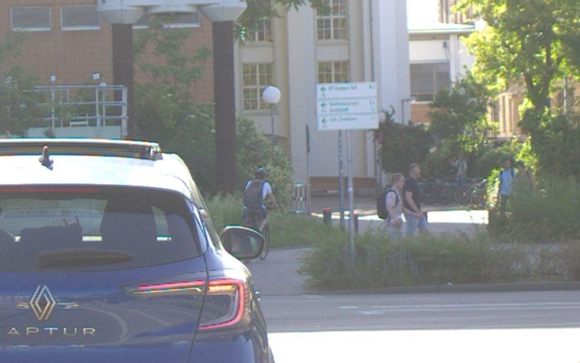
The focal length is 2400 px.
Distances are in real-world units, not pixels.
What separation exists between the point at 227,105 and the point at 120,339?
57.8 metres

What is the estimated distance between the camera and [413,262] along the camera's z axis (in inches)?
1527

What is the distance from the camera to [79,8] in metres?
78.1

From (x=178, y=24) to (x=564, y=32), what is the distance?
1533 cm

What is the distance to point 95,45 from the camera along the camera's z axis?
78.1m

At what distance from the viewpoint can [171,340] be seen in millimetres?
8494

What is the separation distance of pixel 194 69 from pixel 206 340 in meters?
57.1

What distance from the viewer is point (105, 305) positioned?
846cm

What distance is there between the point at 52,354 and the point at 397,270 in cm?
3032

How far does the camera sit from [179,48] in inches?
2639

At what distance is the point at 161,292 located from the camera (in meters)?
8.51

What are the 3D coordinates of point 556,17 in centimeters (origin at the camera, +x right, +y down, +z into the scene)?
(825, -506, 7502)

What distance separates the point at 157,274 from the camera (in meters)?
8.61

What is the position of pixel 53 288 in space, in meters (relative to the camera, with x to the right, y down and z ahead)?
(-0.84, 0.38, 8.49)

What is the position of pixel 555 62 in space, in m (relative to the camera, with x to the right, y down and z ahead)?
(8.33, -3.72, 76.10)

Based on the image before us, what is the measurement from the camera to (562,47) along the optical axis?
75.7m
